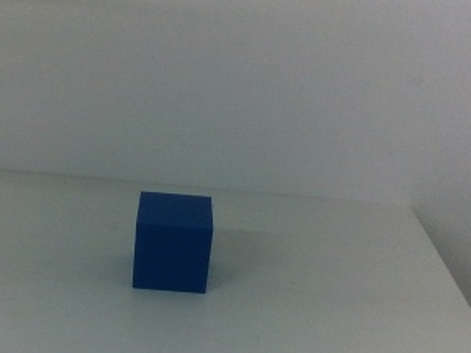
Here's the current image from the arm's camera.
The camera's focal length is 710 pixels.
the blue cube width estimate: 4.9 centimetres
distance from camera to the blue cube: 47.1 centimetres
